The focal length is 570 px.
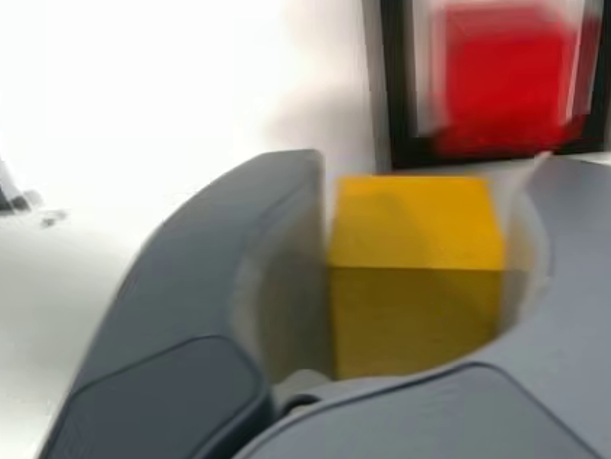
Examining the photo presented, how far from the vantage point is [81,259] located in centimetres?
27.9

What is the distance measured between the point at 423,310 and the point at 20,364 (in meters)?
0.282

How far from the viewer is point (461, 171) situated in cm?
23.9

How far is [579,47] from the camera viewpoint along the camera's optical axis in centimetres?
20.6

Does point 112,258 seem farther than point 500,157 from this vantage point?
Yes

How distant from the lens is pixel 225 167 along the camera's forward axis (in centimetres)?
24.4

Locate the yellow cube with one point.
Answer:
(416, 272)

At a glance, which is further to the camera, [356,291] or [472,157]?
[472,157]

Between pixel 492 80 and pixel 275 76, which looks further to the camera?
pixel 275 76

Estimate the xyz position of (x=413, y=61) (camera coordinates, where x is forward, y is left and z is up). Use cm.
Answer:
(21.3, -4.1, 6.4)

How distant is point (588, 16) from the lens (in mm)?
199

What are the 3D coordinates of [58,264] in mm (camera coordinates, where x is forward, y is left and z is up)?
(282, 121, -17)

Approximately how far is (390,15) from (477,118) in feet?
0.168

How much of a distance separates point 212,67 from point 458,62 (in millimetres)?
95

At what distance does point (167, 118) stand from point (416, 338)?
15.0cm

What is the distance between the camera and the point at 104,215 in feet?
0.863

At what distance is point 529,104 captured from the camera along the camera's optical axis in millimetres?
182

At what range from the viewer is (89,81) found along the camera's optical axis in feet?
0.741
